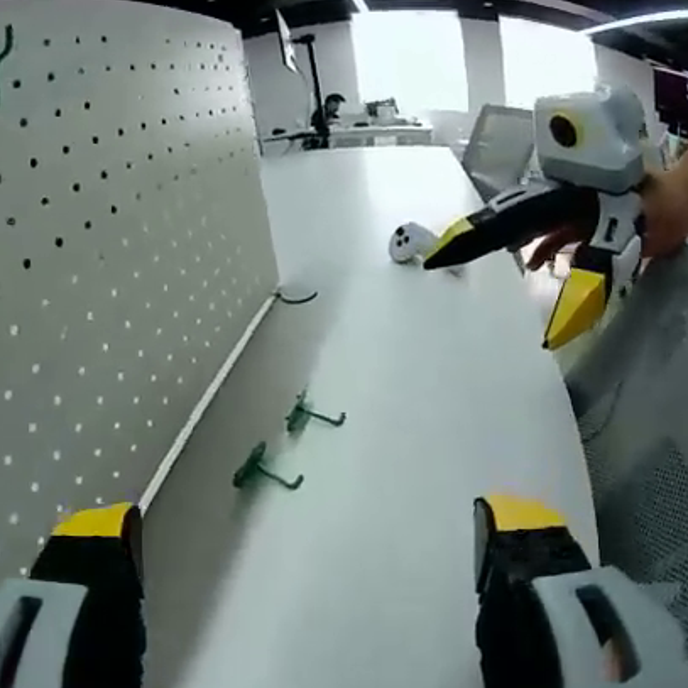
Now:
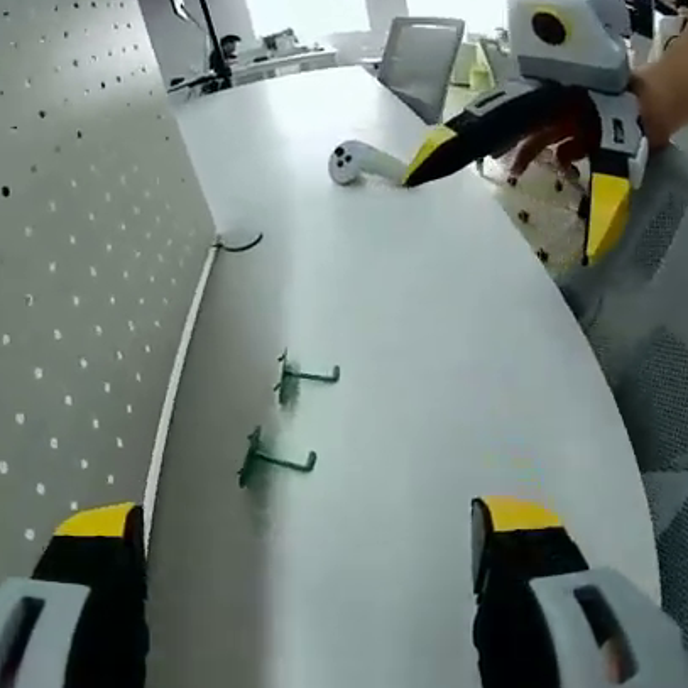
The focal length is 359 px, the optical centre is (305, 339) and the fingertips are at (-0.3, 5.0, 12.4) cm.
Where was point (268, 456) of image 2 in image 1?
[265, 469]
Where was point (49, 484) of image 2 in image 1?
[55, 472]
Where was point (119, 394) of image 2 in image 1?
[144, 409]
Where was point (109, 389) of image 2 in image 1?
[137, 402]
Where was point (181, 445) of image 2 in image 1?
[190, 458]
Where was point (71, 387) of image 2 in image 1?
[105, 391]
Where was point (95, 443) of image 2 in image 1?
[112, 440]
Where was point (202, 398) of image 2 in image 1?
[221, 420]
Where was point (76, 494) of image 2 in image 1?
[82, 485]
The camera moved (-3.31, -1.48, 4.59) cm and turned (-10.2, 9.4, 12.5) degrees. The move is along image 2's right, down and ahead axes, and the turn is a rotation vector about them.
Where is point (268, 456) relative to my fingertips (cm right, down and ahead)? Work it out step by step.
In image 1: (265, 469)
Lens distortion: too large to triangulate
Depth by eye: about 23.1 cm
Right of the camera: about -2.5 cm
Down from the camera: about 7.8 cm
Offset = (right, down, depth) - fingertips = (-2.5, 7.8, 23.1) - (-0.3, 5.0, 12.4) = (-2.2, 2.8, 10.7) cm
Between the fingers? no
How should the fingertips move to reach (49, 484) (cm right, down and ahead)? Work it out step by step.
In image 1: (55, 472)
Lens distortion: too large to triangulate
Depth by eye: about 13.5 cm
Right of the camera: about -12.8 cm
Down from the camera: about 7.2 cm
Offset = (right, down, depth) - fingertips = (-12.8, 7.2, 13.5) - (-0.3, 5.0, 12.4) = (-12.5, 2.2, 1.1) cm
Between the fingers? no
